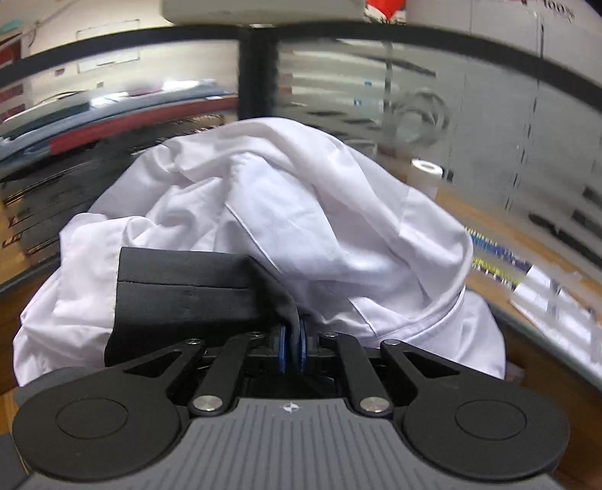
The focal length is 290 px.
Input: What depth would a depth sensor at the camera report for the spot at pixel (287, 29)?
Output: The camera is 25.3 centimeters from the spot at pixel (287, 29).
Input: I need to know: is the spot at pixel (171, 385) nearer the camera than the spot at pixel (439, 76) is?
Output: Yes
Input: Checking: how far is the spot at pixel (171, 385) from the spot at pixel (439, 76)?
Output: Just about 25.2 centimeters.
